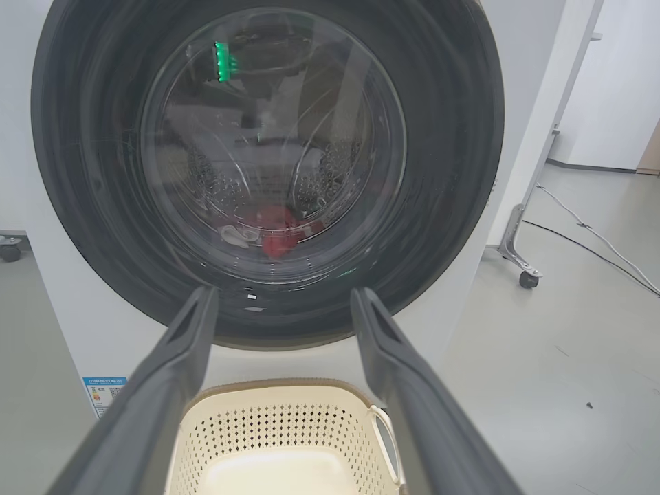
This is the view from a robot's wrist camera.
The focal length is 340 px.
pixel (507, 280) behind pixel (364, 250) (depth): 684 mm.
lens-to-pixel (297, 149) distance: 387 mm.
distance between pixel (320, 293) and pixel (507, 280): 886 mm.
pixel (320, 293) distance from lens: 396 mm.
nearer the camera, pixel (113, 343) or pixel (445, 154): Pixel (445, 154).
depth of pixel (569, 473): 556 mm.
